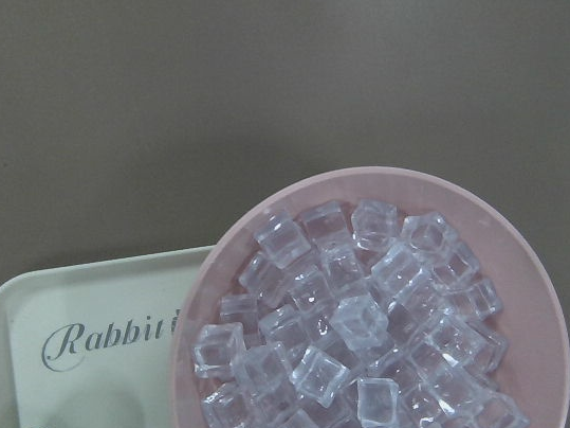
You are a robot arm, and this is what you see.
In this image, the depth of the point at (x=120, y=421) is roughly 305 mm.
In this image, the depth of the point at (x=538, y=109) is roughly 372 mm.
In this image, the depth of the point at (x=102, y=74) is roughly 328 mm.
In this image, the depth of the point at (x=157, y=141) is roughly 329 mm.
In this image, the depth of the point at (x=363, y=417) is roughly 265 mm.
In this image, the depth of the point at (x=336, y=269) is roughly 282 mm.
